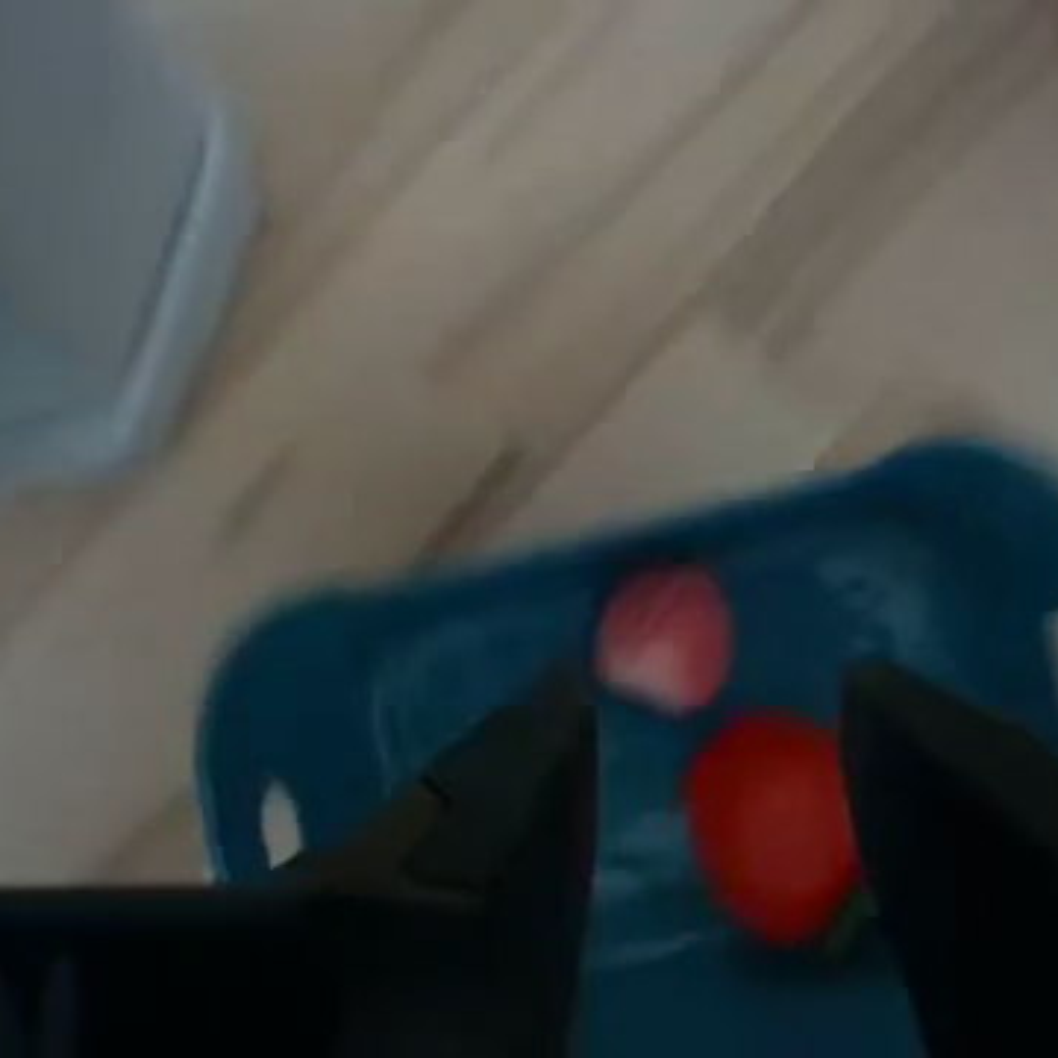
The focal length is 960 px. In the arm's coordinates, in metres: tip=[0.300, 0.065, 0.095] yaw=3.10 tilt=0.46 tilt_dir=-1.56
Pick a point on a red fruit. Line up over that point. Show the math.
Red fruit: pixel (765, 794)
Where the gripper would land: (696, 676)
Gap right in the image ≈ 0.013 m
Gap up in the image ≈ -0.022 m
Image right, in the arm's axes = (cos(yaw), sin(yaw)) = (cos(3.10), sin(3.10)) = (-0.999, 0.042)
Image up, in the arm's axes = (-sin(yaw), cos(yaw)) = (-0.042, -0.999)
Move = gap right × image right + gap up × image up = 0.013 × (-0.999, 0.042) + (-0.022) × (-0.042, -0.999) = (-0.012, 0.023) m
New position = tip + move = (0.300, 0.065) + (-0.012, 0.023) = (0.288, 0.088) m
Length of the move = √((-0.012)² + 0.023²) = 0.026 m
Lined up to begin with (within 0.02 m)? 0.026 ≥ 0.02, so no
